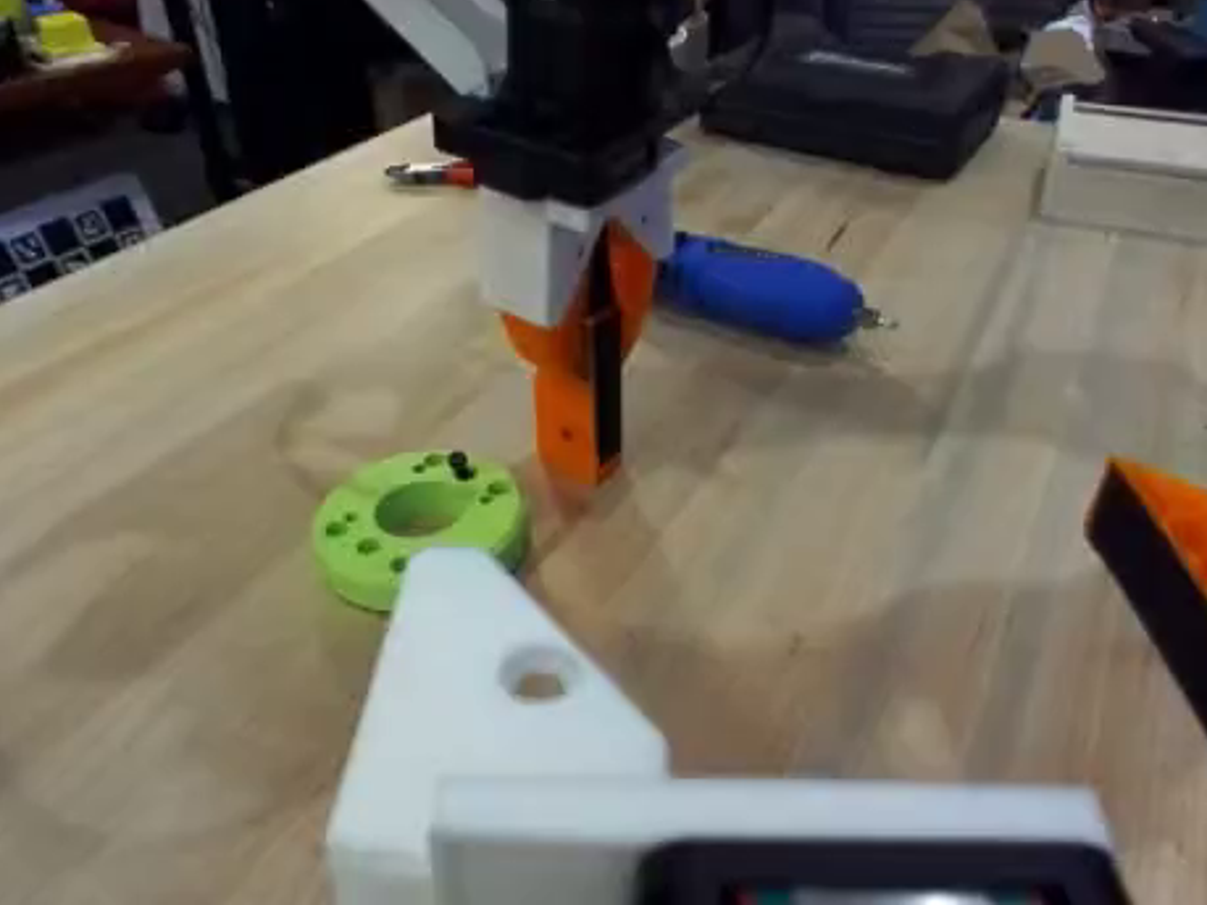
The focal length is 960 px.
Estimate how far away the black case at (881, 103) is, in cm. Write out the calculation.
Actual size ~ 21.8 cm
Opposite edges: (738, 79), (994, 123)
Size in pixels = sqrt((994 - 738)**2 + (123 - 79)**2) = 260 px
Distance = focal length * actual size / size in pixels = 960 * 21.8 / 260 = 80.5 cm
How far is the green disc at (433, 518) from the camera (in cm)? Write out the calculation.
Actual size ~ 8.6 cm
Opposite edges: (316, 556), (518, 492)
Size in pixels = sqrt((518 - 316)**2 + (556 - 492)**2) = 212 px
Distance = focal length * actual size / size in pixels = 960 * 8.6 / 212 = 38.9 cm
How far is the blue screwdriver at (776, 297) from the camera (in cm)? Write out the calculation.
Actual size ~ 4.6 cm
Opposite edges: (769, 334), (786, 255)
Size in pixels = sqrt((786 - 769)**2 + (334 - 255)**2) = 81 px
Distance = focal length * actual size / size in pixels = 960 * 4.6 / 81 = 54.5 cm
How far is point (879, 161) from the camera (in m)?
0.780
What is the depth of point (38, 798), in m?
0.318
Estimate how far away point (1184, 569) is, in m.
0.185
